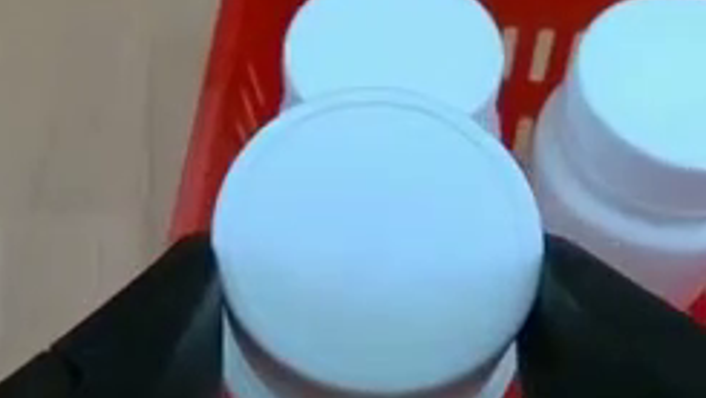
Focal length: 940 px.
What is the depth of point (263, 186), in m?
0.108
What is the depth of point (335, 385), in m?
0.097
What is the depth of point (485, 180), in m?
0.108
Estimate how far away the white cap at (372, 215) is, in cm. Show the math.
Actual size: about 3.6 cm
Edges: (346, 92), (410, 391)
Size in pixels = sqrt((410 - 346)^2 + (391 - 92)^2) = 306 px
Depth = focal length * actual size / size in pixels = 940 * 3.6 / 306 = 11.1 cm
